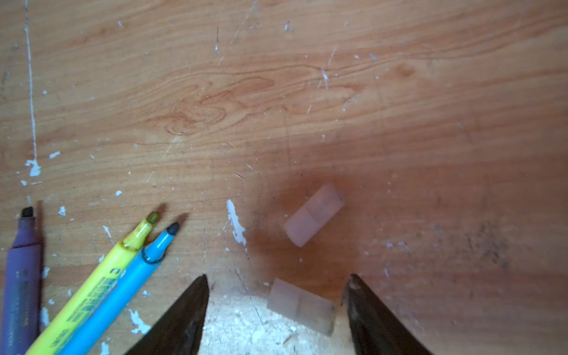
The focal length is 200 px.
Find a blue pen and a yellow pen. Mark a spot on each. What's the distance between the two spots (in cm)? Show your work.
Blue pen: pixel (148, 258), depth ≈ 12.1 cm
Yellow pen: pixel (97, 286), depth ≈ 12.5 cm
Difference across the image ≈ 3.9 cm
Depth difference = 12.5 - 12.1 = 0.4 cm
Total distance = √(difference across the image² + depth difference²) = √(3.9² + 0.4²) = 3.9 cm
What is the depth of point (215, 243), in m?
0.13
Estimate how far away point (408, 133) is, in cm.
11.6
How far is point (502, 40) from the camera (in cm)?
11.3
